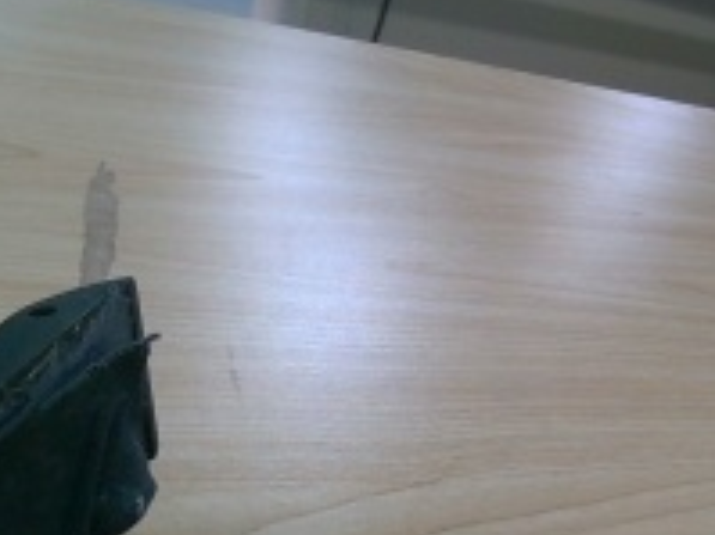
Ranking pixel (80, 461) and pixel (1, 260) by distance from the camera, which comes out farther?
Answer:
pixel (1, 260)
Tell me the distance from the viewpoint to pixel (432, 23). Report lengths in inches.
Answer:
62.8
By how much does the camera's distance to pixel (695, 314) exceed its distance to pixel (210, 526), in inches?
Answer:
4.8
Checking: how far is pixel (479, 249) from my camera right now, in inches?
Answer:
11.3
